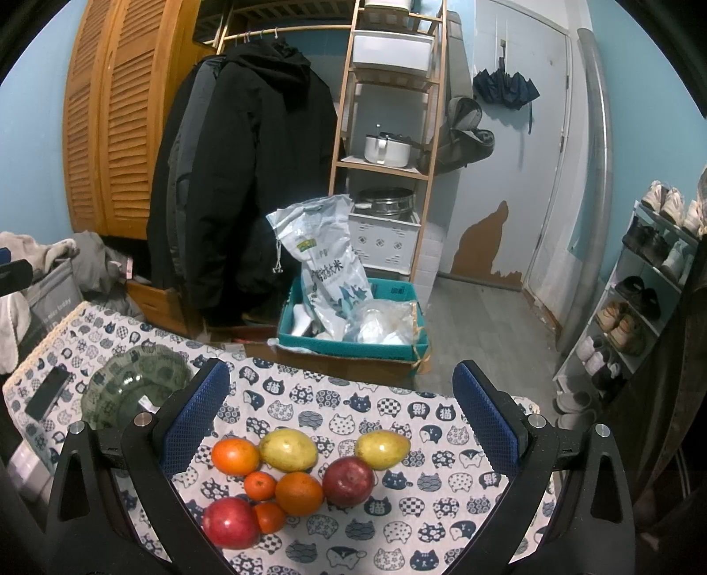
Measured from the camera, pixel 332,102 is 85.1 centimeters away.
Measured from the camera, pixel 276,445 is 30.4 centimeters away.
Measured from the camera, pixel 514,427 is 6.2 centimeters away.
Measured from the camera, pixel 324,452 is 36.2 centimeters away.
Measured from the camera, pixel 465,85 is 63.1 centimeters away.
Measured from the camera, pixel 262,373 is 45.8 centimeters away.
